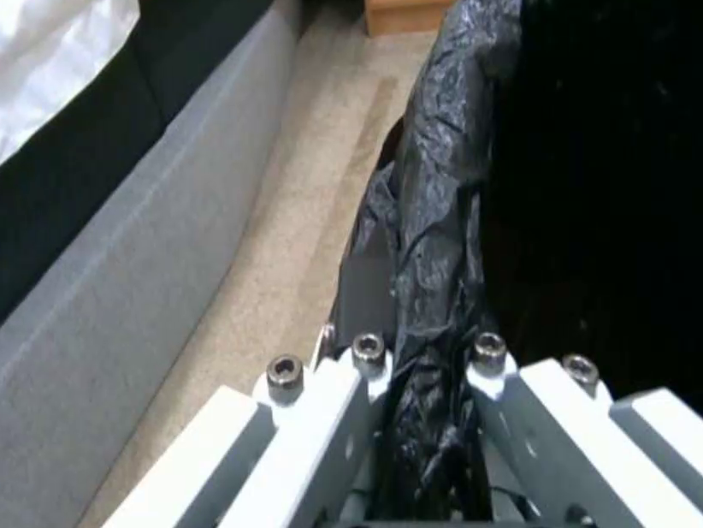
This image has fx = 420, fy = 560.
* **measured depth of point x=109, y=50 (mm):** 400
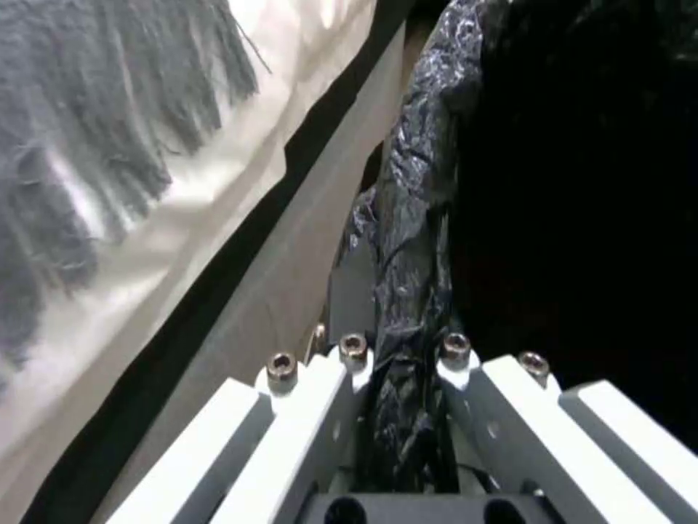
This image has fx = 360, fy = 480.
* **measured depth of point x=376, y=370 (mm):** 96
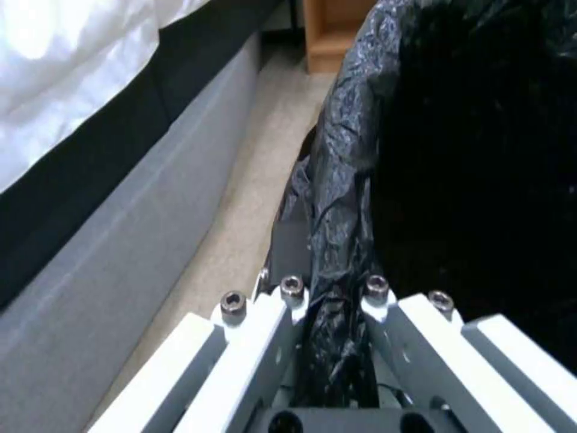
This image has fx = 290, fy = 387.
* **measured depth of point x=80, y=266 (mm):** 368
